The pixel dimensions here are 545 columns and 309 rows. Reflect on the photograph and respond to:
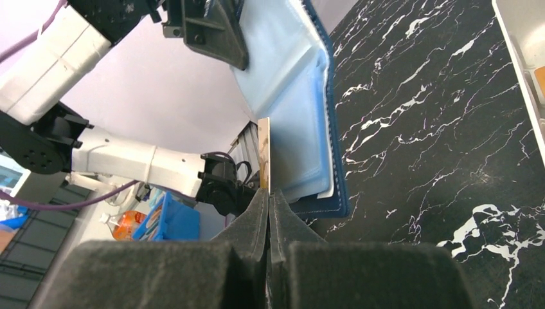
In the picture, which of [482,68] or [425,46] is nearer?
[482,68]

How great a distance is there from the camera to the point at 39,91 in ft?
1.116

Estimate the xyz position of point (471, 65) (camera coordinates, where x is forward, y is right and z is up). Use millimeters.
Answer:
(352, 253, 116)

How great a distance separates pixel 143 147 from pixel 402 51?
45.8 cm

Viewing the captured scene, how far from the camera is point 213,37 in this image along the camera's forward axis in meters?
0.227

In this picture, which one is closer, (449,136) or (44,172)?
(449,136)

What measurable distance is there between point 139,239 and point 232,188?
1.475ft

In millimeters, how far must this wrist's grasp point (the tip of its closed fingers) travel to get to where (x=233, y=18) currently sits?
132

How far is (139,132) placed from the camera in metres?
0.765

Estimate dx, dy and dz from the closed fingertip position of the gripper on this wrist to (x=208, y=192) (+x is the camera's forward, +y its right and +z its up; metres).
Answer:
(0.330, -0.103, -0.043)

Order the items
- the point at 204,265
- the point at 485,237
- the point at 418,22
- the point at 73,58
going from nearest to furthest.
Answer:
the point at 204,265, the point at 485,237, the point at 73,58, the point at 418,22

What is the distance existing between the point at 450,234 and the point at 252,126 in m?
0.605

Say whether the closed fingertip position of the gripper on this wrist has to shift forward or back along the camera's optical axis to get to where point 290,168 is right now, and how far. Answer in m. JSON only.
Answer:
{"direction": "forward", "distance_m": 0.026}

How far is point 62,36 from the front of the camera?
30.5 centimetres

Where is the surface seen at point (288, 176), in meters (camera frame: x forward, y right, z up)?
(0.178, 0.010, -0.012)

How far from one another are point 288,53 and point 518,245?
0.832ft

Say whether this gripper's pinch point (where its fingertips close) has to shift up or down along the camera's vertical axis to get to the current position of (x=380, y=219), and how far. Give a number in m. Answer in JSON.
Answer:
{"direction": "down", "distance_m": 0.061}

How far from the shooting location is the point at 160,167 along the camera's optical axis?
44.9 centimetres

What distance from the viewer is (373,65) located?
50.8cm

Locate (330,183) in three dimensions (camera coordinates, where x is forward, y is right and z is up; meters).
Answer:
(0.146, 0.030, -0.014)

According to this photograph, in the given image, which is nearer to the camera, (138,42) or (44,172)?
(44,172)

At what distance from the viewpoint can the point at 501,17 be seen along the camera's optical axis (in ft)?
0.861

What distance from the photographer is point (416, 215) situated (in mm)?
315

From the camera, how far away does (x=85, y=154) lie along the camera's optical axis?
1.338 feet

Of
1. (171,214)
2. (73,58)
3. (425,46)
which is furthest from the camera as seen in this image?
(171,214)

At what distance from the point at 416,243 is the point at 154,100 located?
673 mm

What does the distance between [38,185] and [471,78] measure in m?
1.134
